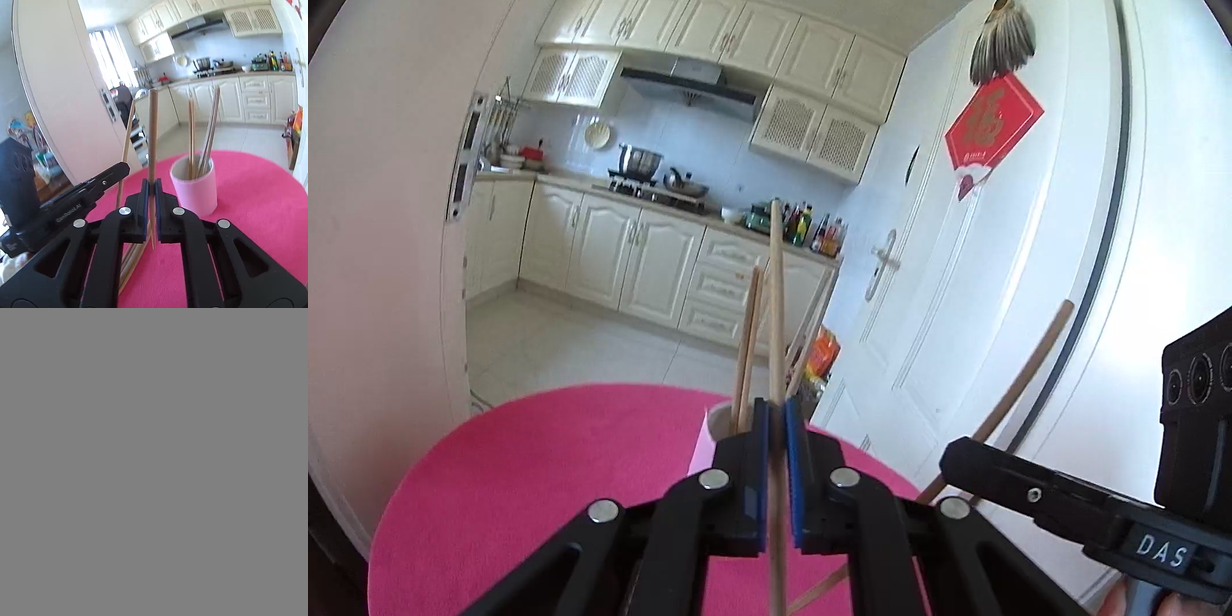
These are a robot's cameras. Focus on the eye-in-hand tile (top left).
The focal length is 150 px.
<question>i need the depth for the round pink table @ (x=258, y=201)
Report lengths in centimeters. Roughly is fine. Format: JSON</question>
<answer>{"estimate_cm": 24}</answer>
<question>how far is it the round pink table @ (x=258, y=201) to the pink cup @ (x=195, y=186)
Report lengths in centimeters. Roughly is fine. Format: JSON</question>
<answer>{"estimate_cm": 16}</answer>
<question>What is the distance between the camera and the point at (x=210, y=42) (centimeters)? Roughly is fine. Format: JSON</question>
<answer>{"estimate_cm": 171}</answer>
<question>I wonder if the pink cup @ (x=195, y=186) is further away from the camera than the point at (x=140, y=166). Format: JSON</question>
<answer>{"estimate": false}</answer>
